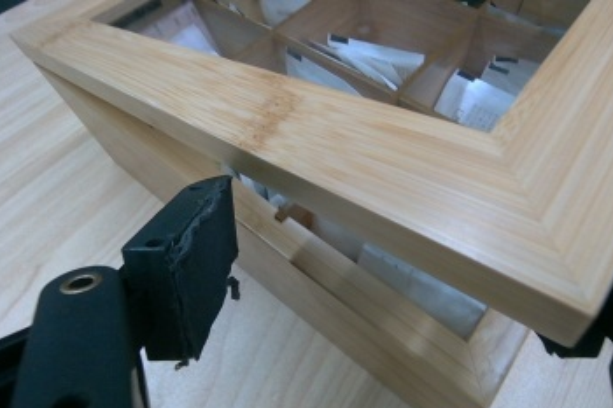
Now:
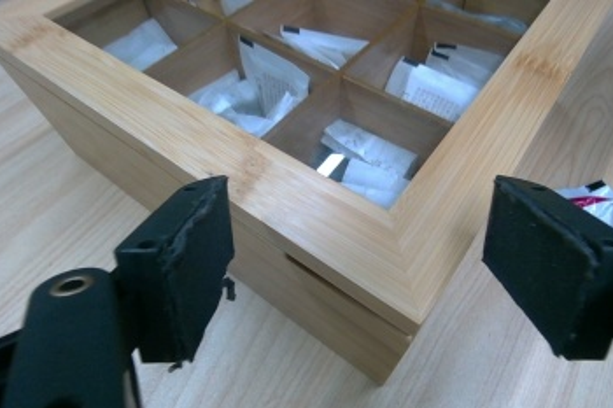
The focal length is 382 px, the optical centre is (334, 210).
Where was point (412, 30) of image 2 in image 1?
[469, 41]
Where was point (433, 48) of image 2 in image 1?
[492, 61]
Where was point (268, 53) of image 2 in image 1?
[318, 68]
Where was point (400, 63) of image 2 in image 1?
[454, 77]
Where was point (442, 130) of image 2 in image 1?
hidden
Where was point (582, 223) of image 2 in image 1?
on the gripper
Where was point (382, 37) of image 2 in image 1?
[440, 52]
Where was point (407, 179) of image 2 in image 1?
hidden
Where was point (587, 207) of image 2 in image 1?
out of view
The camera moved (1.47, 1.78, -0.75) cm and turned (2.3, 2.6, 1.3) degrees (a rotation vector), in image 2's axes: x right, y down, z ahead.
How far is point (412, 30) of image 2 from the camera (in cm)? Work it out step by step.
Same point in image 1: (469, 41)
Lens distortion: small
With the camera's turn undone = (469, 41) rotated by (-2.3, -2.6, -1.3) degrees = (444, 59)
Shift in x = 444 − 412 = 32 px
Pixels from centre = 444 − 334 = 110 px
Depth = (focal length × move right − pixels from centre × move ahead) / shift = (382 × 1.47 − 110 × (-0.75)) / 32 = (561.54 − (-82.5)) / 32 = 644.04 / 32 = 20.1 cm
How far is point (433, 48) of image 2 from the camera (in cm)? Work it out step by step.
Same point in image 1: (492, 61)
Lens distortion: small
With the camera's turn undone = (492, 61) rotated by (-2.3, -2.6, -1.3) degrees = (467, 78)
Shift in x = 467 − 433 = 34 px
Pixels from centre = 467 − 334 = 133 px
Depth = (focal length × move right − pixels from centre × move ahead) / shift = (382 × 1.47 − 133 × (-0.75)) / 34 = (561.54 − (-99.75)) / 34 = 661.29 / 34 = 19.4 cm
